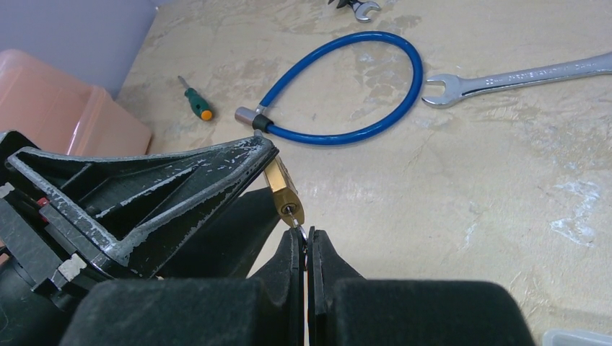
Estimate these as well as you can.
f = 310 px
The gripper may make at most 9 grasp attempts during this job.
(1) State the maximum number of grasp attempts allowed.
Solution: 9 attempts
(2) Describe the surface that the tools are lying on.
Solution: They are on a worn, beige surface with whitish marks.
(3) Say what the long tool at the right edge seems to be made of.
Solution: shiny metal
(4) Tell me the distance between the camera and the green screwdriver seen at column 195, row 98.
Solution: 50.5 centimetres
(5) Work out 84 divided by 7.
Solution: 12
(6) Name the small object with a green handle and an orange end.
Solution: a screwdriver
